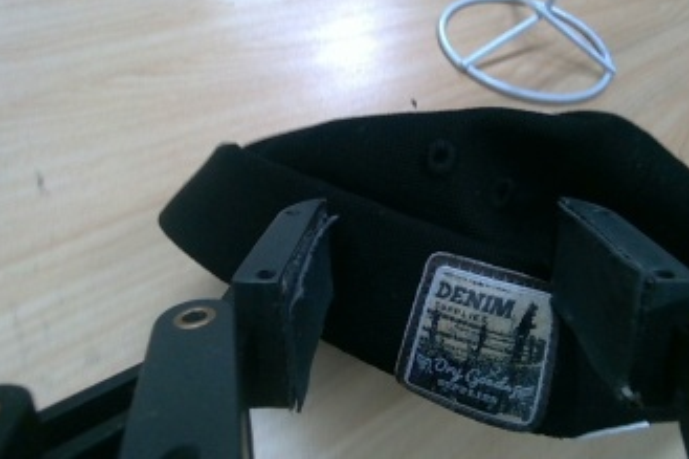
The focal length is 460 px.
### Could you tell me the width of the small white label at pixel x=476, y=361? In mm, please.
About 32 millimetres.

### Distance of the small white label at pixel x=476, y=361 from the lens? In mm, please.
About 98 millimetres.

